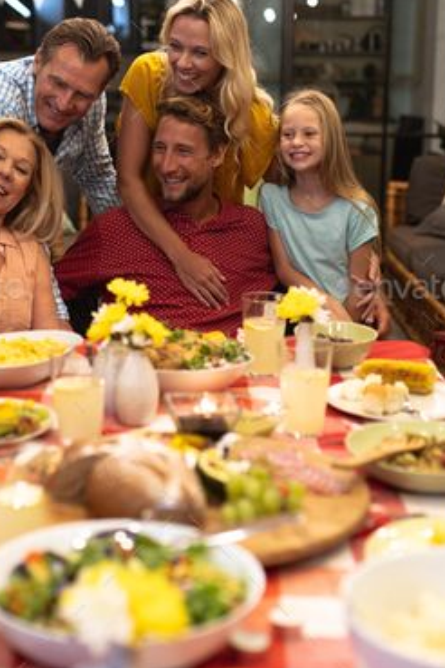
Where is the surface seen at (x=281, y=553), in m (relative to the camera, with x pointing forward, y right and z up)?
(1.30, 0.06, -0.24)

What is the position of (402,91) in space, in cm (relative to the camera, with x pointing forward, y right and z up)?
(821, 126, 169)

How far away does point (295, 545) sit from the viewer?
131cm

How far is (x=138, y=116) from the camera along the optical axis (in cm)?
289

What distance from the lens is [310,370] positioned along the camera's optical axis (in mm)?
1816

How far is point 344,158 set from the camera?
10.1ft

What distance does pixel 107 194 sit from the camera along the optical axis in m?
3.28

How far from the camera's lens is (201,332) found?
2.83 m

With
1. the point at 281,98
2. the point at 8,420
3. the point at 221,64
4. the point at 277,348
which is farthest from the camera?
the point at 281,98

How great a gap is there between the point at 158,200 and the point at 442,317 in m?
2.51

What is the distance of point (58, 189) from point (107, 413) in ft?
2.92

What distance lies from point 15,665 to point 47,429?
742 mm

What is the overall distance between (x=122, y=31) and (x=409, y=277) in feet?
10.3

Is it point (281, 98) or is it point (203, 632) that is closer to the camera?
point (203, 632)

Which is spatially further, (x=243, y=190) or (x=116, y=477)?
(x=243, y=190)

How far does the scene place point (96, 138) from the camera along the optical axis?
324cm

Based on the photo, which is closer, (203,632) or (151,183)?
(203,632)

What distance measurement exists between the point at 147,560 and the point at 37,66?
211 centimetres

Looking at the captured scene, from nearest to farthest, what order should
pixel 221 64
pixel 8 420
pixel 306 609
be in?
pixel 306 609 < pixel 8 420 < pixel 221 64

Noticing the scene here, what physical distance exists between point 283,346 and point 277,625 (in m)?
0.88

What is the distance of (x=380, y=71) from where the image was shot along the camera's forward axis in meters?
8.15

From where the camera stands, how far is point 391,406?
1.96m

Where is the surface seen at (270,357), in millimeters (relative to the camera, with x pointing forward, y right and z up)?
(2233, 90, -44)
